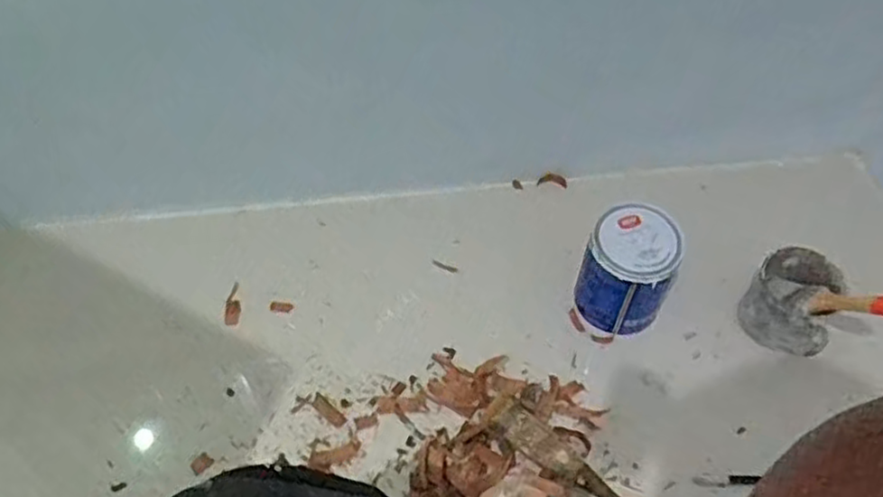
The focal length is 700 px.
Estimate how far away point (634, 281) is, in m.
0.80
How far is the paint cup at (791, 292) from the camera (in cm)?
84.6
